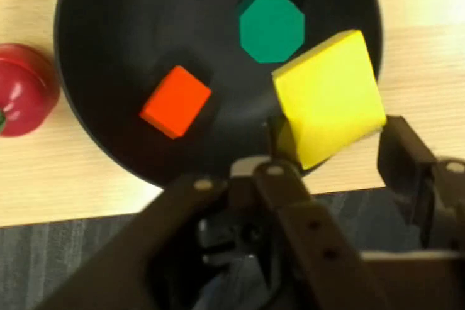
Listing them right to left as the camera sees them, which should I name first, the red block at 176,100 or the yellow block at 330,99?
Answer: the yellow block
If this image were rotated 180 degrees, on which side of the yellow block at 330,99 would the red block at 176,100 be, left or right?
Answer: right
